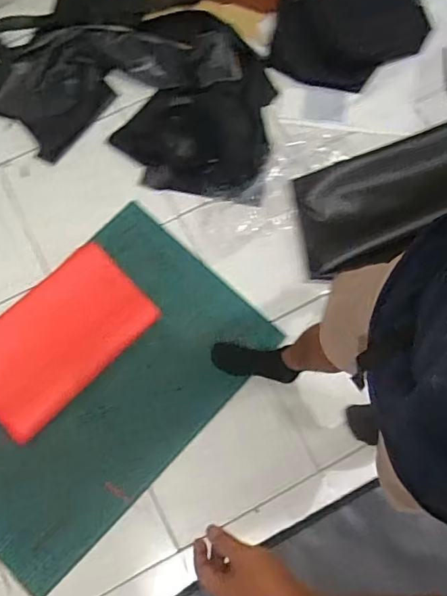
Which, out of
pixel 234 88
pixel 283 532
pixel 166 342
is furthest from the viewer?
pixel 234 88

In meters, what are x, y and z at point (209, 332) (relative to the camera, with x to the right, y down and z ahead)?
(-0.037, 0.094, 1.373)

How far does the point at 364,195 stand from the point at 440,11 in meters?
0.719

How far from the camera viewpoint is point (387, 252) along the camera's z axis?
1.393 meters

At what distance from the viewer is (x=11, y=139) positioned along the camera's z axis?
61.97 inches

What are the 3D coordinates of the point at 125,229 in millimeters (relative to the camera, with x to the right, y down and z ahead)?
(-278, -192, 1477)

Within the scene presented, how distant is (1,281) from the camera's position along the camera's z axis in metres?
1.436

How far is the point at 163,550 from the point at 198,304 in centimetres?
63.1

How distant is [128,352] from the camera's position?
4.400ft

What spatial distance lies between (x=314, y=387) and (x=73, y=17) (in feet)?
4.540

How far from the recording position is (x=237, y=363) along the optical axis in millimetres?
1326

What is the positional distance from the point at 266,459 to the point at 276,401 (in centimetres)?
15.0

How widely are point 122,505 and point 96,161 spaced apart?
0.950 metres

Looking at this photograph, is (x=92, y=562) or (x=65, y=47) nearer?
(x=92, y=562)

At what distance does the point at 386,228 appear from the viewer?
1411 mm

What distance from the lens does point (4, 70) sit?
1.621 m

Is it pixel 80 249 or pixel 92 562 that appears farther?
pixel 80 249

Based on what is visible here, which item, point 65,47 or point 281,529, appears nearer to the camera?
point 281,529

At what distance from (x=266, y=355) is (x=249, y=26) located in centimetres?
106.1

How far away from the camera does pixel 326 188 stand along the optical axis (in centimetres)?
145.9

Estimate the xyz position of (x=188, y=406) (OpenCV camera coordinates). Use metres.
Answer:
(-0.090, 0.283, 1.314)

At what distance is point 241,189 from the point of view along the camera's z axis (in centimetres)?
147.7

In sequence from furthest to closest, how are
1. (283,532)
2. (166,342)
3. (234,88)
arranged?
(234,88), (166,342), (283,532)
